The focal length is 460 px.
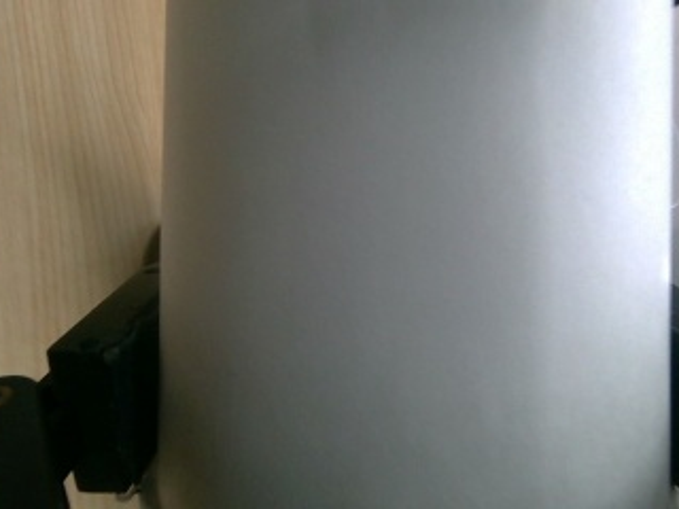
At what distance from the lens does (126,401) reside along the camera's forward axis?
0.229ft

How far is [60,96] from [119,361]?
0.197 metres

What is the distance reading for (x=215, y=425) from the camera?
63 millimetres

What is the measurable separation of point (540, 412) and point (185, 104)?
62 mm

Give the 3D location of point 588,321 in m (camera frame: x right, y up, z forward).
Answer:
(0.032, -0.009, 0.058)

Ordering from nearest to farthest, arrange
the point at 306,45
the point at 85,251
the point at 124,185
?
the point at 306,45 → the point at 85,251 → the point at 124,185

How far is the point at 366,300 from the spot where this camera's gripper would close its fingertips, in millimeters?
57

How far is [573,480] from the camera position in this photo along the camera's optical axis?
5.9 centimetres

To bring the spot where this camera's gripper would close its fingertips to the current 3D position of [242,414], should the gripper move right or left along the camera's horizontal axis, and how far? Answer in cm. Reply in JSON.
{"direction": "left", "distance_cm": 2.4}

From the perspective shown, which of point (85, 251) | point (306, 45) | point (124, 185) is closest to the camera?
point (306, 45)

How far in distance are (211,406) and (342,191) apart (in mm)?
34

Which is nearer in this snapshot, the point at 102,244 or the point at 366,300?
the point at 366,300

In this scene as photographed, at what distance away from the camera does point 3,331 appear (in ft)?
0.523

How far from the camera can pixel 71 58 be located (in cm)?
22.8

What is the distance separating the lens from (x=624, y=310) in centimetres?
6.0

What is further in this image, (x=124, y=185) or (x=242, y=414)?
(x=124, y=185)

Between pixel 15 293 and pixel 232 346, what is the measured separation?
14.8 cm

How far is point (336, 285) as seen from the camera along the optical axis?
56 millimetres

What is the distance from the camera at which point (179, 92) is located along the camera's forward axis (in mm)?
65

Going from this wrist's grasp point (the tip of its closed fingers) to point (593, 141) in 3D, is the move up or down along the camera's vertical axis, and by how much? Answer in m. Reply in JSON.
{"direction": "up", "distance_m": 0.021}

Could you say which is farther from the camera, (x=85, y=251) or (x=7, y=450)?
(x=85, y=251)

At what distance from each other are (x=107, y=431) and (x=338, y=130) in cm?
5.6

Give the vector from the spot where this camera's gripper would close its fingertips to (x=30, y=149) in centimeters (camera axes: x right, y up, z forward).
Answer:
(-13.8, 5.0, 7.9)

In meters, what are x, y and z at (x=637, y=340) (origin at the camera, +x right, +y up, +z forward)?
(0.040, -0.012, 0.061)

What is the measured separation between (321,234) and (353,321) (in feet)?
0.037

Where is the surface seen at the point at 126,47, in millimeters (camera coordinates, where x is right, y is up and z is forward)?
(-126, 122, 273)

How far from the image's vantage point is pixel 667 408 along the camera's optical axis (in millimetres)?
66
